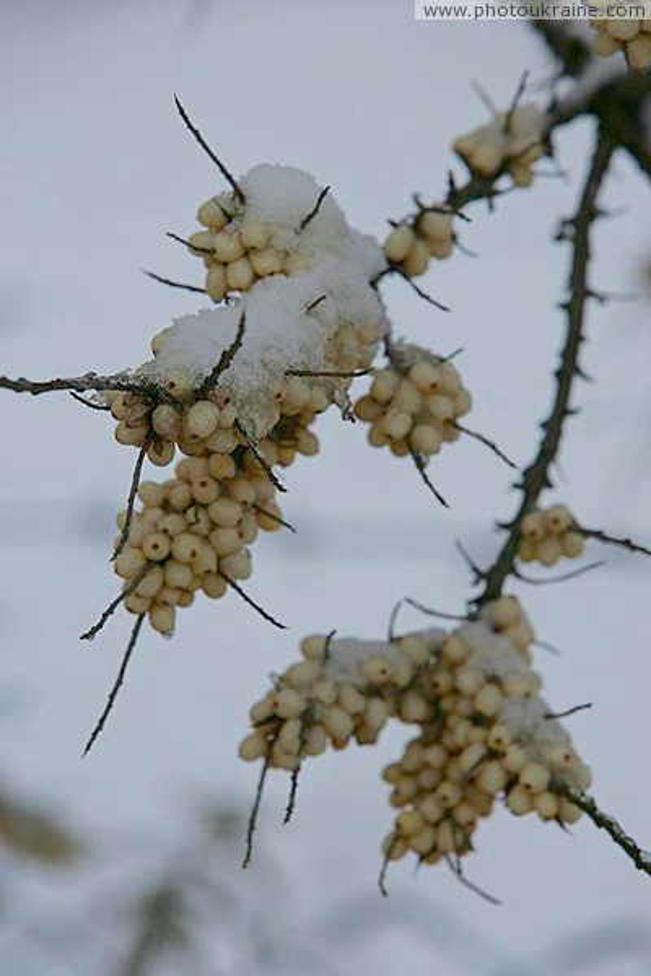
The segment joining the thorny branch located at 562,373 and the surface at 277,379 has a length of 4.8 inches.
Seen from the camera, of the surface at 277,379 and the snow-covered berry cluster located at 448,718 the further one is the snow-covered berry cluster located at 448,718.
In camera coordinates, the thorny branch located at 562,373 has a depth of 21.3 inches.
